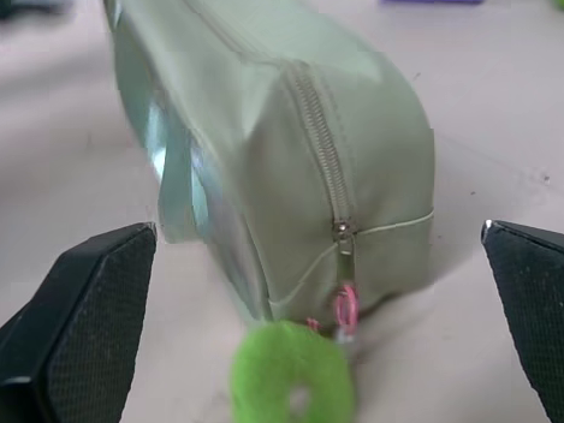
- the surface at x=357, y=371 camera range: 23.4 centimetres.
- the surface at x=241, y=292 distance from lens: 23.1 centimetres.
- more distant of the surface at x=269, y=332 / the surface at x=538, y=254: The surface at x=269, y=332.
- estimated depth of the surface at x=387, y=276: 23.5 centimetres.
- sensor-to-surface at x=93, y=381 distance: 6.9 centimetres.
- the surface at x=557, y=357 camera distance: 7.9 centimetres.
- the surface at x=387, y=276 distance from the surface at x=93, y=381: 18.4 centimetres.
